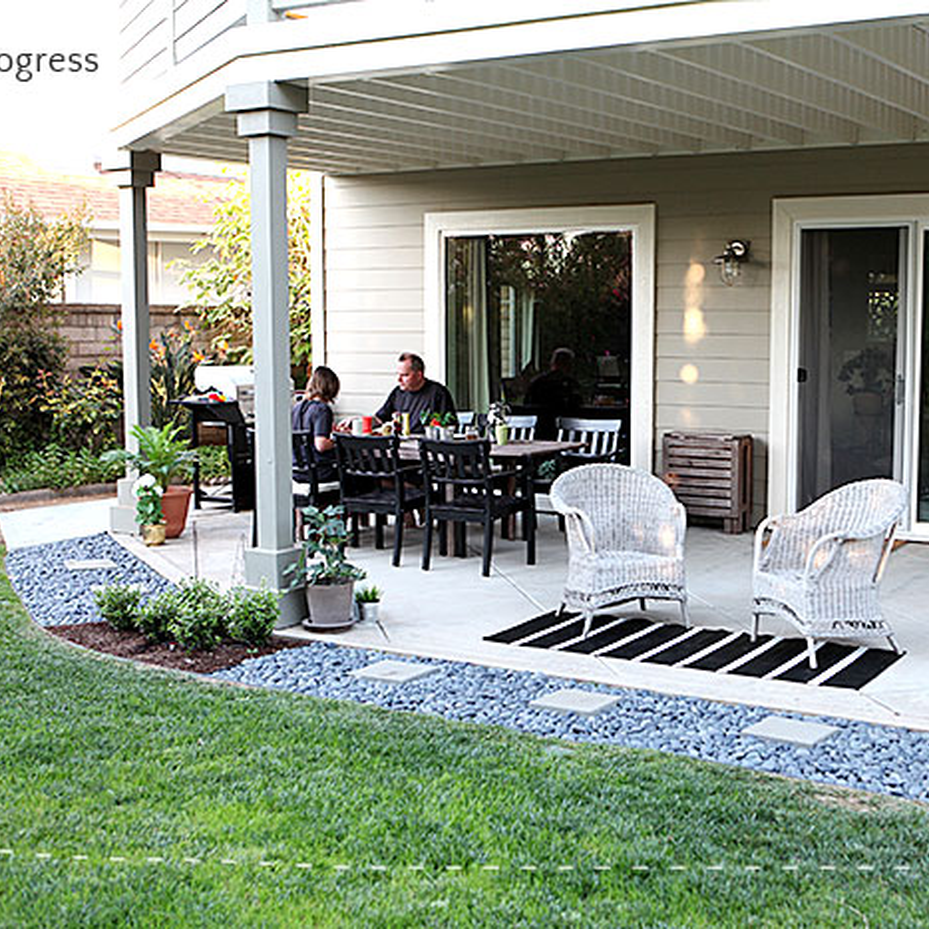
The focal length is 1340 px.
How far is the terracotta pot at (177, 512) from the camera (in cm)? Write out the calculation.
Endpoints: (179, 484), (169, 540)
Real span: about 38.4 cm
Span in pixels = sqrt((179 - 169)^2 + (540 - 484)^2) = 57 px
Distance from the camera = focal length * real span / span in pixels = 1340 * 38.4 / 57 = 902.7 cm
